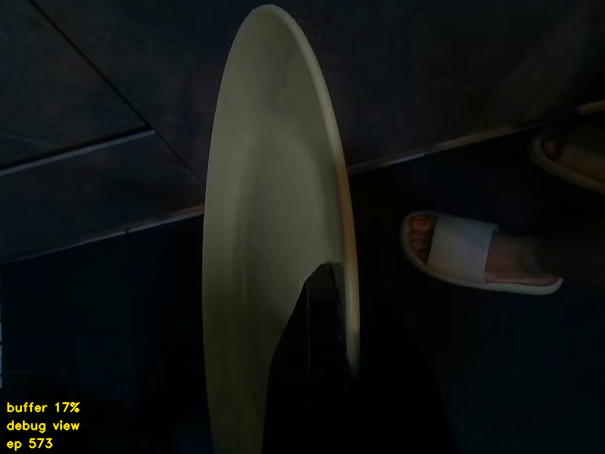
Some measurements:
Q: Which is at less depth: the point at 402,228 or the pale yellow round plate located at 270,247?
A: The pale yellow round plate located at 270,247.
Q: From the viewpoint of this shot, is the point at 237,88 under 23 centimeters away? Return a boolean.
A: True
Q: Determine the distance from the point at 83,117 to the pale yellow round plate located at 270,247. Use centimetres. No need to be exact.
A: 27 centimeters.
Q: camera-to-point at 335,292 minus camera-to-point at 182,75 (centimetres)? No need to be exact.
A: -23 centimeters.
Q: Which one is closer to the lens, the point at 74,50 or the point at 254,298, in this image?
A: The point at 254,298.
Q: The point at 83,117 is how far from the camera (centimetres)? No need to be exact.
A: 34 centimeters.
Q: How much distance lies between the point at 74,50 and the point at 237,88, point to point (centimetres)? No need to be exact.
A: 19 centimeters.
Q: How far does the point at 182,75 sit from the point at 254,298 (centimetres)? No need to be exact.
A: 21 centimeters.
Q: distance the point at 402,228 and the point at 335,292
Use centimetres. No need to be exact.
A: 58 centimeters.
